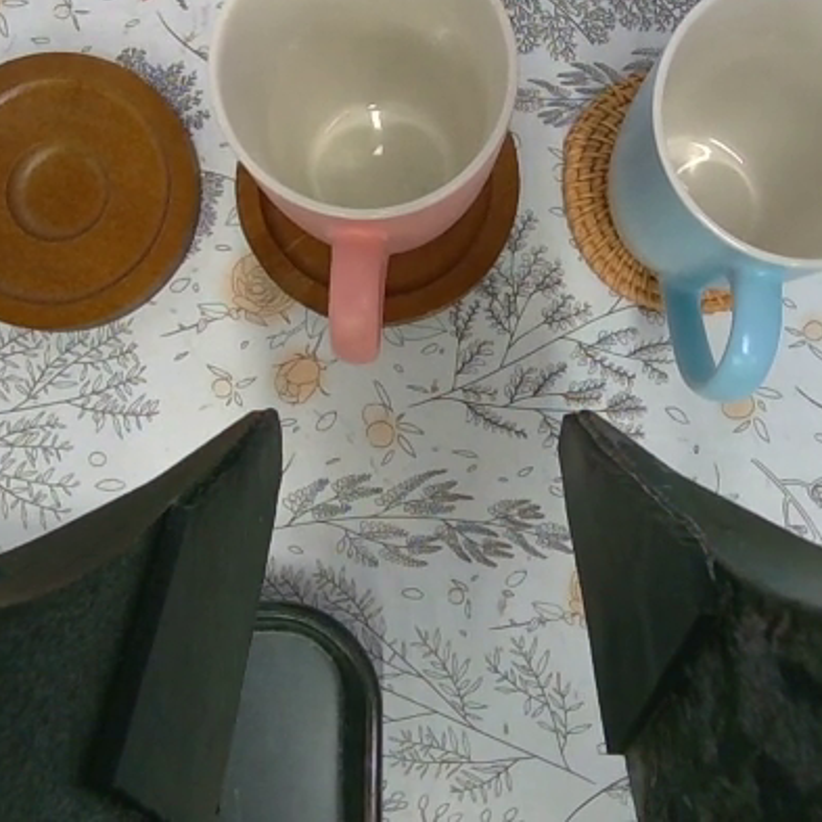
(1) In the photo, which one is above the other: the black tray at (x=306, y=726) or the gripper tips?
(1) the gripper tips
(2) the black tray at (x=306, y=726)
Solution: (1)
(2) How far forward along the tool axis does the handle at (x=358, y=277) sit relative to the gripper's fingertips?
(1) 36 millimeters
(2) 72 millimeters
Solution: (2)
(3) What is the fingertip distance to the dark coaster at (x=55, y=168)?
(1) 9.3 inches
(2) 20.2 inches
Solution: (1)
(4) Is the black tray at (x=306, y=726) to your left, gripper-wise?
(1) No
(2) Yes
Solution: (2)
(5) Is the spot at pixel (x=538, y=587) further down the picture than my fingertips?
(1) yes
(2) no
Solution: (1)
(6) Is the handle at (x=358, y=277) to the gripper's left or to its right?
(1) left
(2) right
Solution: (1)
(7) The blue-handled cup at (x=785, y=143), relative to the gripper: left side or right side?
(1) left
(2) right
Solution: (2)
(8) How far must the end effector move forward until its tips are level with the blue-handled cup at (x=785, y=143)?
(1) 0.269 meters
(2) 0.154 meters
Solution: (2)
